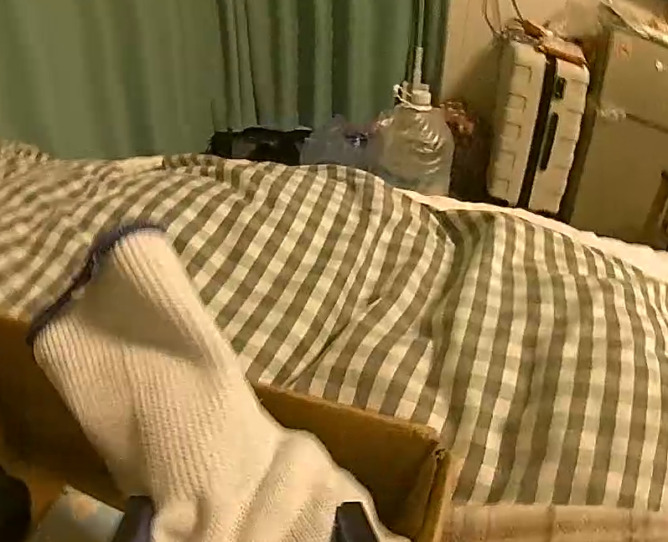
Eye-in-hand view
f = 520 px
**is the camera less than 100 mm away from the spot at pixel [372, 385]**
no

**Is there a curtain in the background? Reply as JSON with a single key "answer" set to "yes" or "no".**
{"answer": "yes"}

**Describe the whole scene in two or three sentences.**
A white knitted glove or sock-like item with a dark blue edge is held up over an open cardboard box. Behind it is a bed with a green and white checked cover. In the background are a green curtain, a large clear plastic bottle and a pale suitcase standing upright.

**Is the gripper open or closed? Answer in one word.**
Open

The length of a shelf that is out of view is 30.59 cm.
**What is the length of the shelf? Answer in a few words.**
30.59 cm

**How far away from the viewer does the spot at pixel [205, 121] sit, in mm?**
approx. 2062 mm

